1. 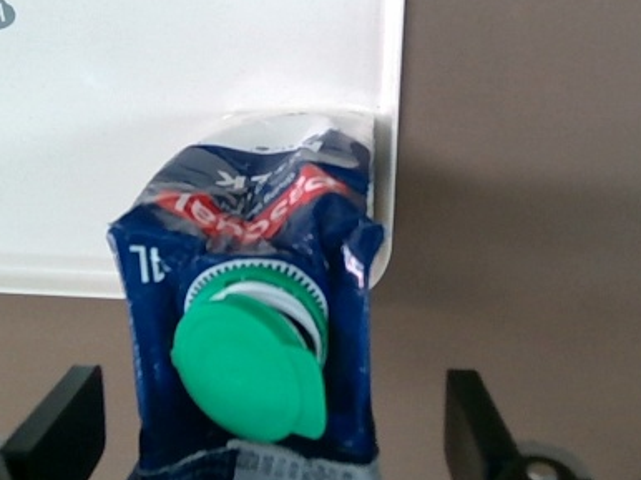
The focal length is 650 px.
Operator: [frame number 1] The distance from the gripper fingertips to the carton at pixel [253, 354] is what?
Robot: Approx. 1.8 inches.
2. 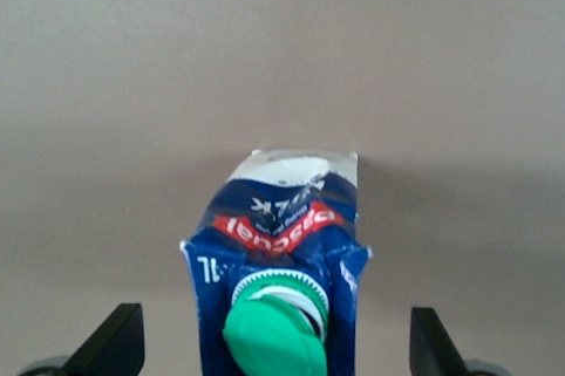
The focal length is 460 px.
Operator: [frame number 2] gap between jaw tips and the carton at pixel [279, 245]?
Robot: Approx. 1.1 inches.
